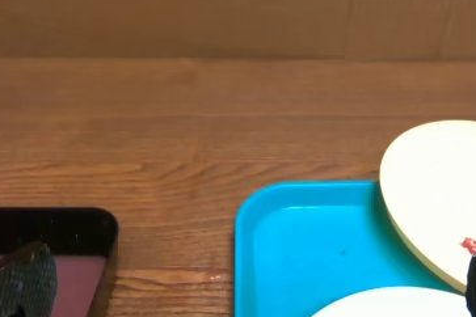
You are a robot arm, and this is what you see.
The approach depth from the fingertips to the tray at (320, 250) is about 16.4 centimeters.
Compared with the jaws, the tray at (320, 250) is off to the right.
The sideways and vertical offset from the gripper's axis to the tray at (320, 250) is 4.3 centimeters right and 15.3 centimeters down.
